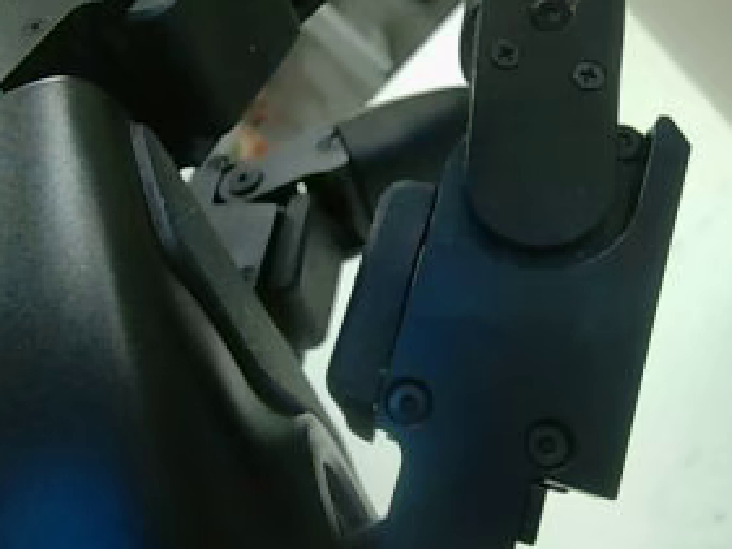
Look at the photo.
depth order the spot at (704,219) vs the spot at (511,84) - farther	the spot at (704,219)
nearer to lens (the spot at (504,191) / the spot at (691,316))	the spot at (504,191)
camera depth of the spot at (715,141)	28 centimeters
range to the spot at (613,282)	8 centimeters
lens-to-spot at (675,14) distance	17 centimeters
